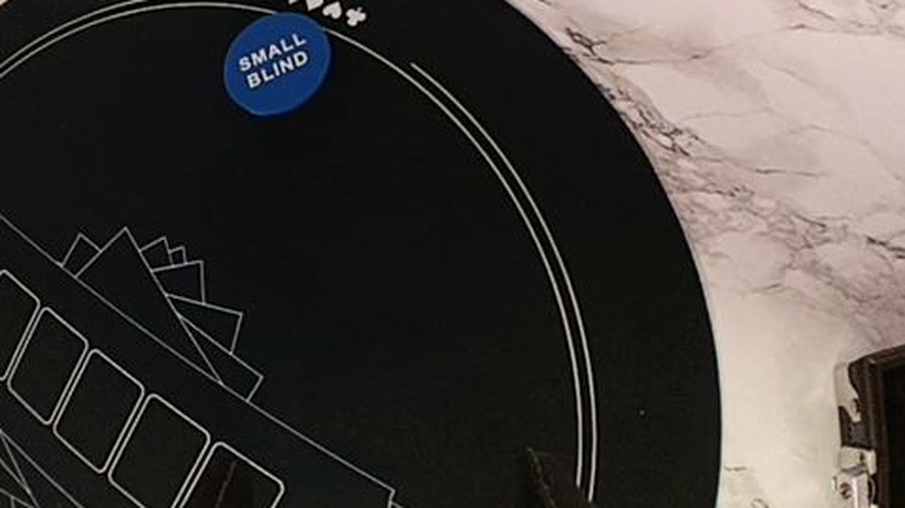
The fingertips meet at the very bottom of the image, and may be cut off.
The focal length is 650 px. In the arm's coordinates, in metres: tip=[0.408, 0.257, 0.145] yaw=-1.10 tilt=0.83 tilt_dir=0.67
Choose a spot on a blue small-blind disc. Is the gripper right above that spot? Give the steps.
Blue small-blind disc: at (276, 61)
Spot straight below the gripper: (462, 433)
Offset right in the picture ~ -0.071 m
Offset up in the picture ~ 0.152 m
Picture right, in the arm's axes = (cos(yaw), sin(yaw)) = (cos(-1.10), sin(-1.10)) = (0.454, -0.891)
Picture up, in the arm's axes = (-sin(yaw), cos(yaw)) = (0.891, 0.454)
Move = offset right * picture right + offset up * picture up = -0.071 * (0.454, -0.891) + 0.152 * (0.891, 0.454) = (0.103, 0.132) m
New position = tip + move = (0.408, 0.257) + (0.103, 0.132) = (0.511, 0.389) m
Distance to move = sqrt(0.103**2 + 0.132**2) = 0.167 m
Lined up (within 0.02 m)? 0.167 >= 0.02, so no
